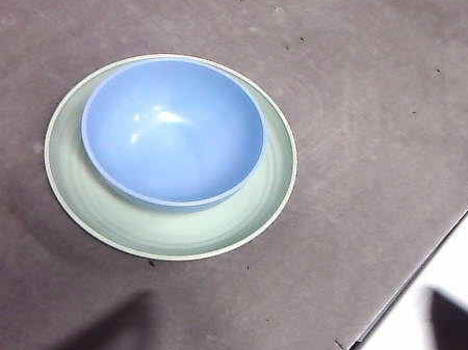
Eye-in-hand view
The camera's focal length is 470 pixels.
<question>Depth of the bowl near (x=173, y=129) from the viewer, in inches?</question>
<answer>16.2 inches</answer>
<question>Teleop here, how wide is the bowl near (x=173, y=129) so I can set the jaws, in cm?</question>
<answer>14.0 centimeters</answer>
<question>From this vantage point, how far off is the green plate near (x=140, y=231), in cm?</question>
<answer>36.3 centimeters</answer>
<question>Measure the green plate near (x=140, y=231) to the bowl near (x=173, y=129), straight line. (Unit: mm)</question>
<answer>98 millimeters</answer>
